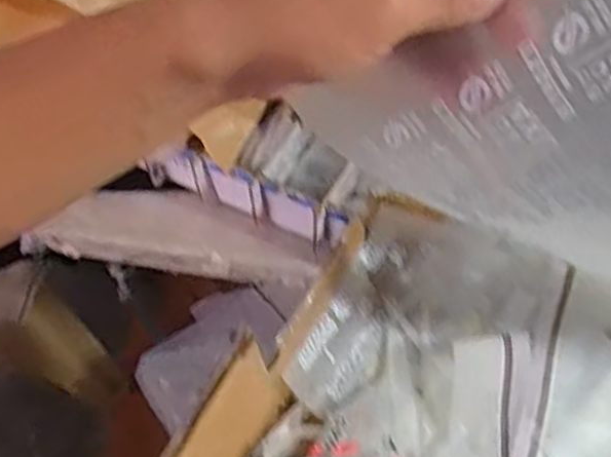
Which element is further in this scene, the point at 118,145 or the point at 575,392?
the point at 575,392

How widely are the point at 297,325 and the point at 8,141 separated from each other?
0.724ft

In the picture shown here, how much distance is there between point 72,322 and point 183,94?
1.111 meters

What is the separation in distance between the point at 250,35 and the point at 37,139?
9.3 cm

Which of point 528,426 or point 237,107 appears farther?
point 237,107

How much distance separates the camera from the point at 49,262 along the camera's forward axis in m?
1.056

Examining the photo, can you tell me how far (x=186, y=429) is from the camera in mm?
301

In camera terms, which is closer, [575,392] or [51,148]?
[51,148]

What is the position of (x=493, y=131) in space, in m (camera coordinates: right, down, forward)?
(0.084, -0.043, 0.315)

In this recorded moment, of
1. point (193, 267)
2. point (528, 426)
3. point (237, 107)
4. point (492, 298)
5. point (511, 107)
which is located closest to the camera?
point (511, 107)

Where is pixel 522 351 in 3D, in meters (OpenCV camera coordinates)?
(0.137, 0.078, 0.442)

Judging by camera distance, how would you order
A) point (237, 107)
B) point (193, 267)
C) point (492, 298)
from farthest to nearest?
point (193, 267), point (237, 107), point (492, 298)

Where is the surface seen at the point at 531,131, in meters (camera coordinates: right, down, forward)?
(0.099, -0.042, 0.307)

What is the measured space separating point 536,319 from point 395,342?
0.093m

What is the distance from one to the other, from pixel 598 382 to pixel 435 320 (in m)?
0.110

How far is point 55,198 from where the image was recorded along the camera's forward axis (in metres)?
0.305

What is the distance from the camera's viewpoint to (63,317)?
128.3 centimetres

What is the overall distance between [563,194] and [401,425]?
0.189 m

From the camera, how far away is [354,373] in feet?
1.531

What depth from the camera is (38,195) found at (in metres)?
0.299

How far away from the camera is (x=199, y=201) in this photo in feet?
2.368

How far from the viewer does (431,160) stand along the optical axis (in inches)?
13.66

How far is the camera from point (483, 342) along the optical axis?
44.5 centimetres
